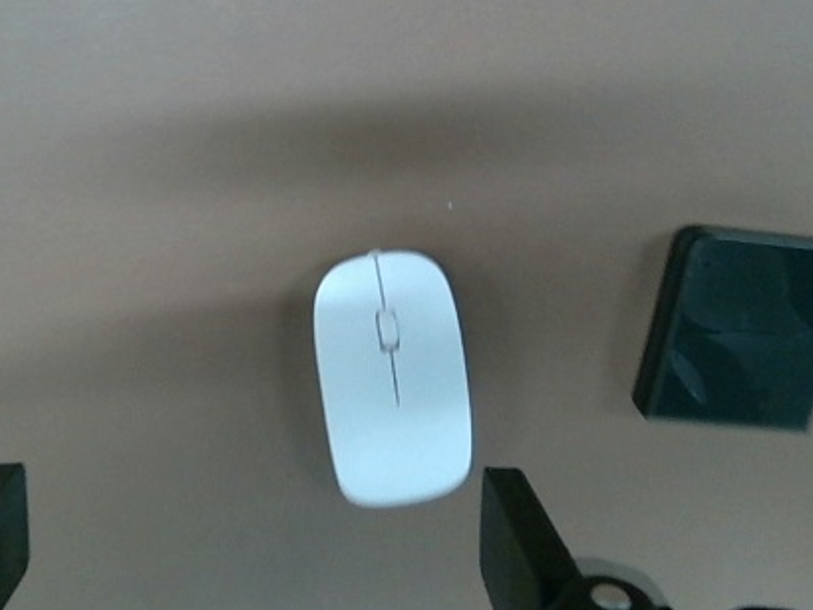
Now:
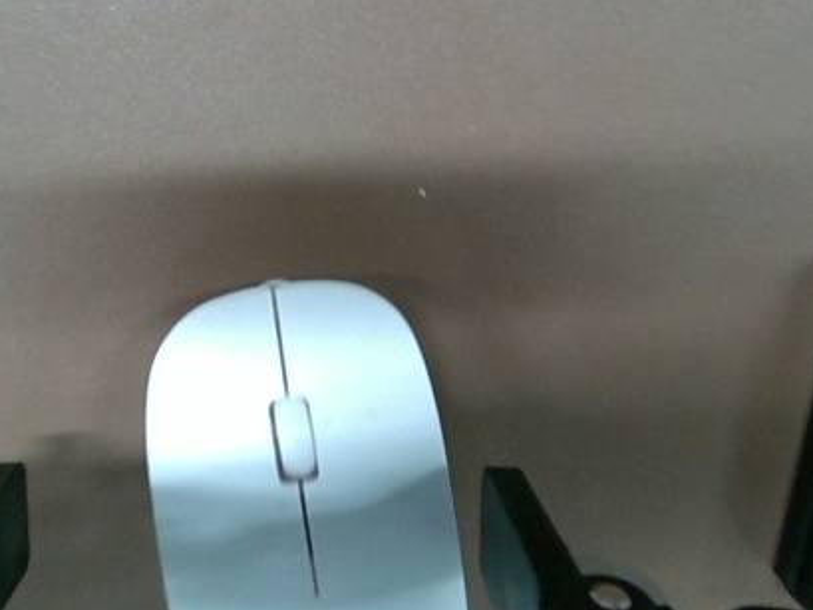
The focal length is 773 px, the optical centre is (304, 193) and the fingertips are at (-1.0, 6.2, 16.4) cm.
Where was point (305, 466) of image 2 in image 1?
[393, 341]
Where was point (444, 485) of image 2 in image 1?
[460, 354]
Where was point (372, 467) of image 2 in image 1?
[422, 339]
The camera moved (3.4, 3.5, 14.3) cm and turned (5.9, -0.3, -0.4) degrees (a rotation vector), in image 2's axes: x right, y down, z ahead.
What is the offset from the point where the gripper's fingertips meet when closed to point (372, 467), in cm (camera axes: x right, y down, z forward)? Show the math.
Match in image 1: (422, 339)
Lens distortion: small
With the camera's turn undone = (422, 339) rotated by (-5.9, 0.3, 0.4) degrees = (428, 424)
Parallax in x = 428 - 372 = 56 px
Pixels from centre = 428 - 304 = 124 px
Depth = (focal length · move right - pixels from centre · move ahead) / parallax = (773 · 3.4 - 124 · 14.3) / 56 = (2628.2 - 1773.2) / 56 = 855 / 56 = 15.3 cm
Right of the camera = (x - centre x) · depth / focal length = (372 - 304) · 15.3 / 773 = 1.3 cm
Down from the camera = (y - centre y) · depth / focal length = (467 - 193) · 15.3 / 773 = 5.4 cm
From the fingertips = (right, down, depth) - fingertips = (1.3, 5.4, 15.3) - (-1.0, 6.2, 16.4) = (2.3, -0.8, -1.1) cm
Would the fingertips close on that exact spot? maybe
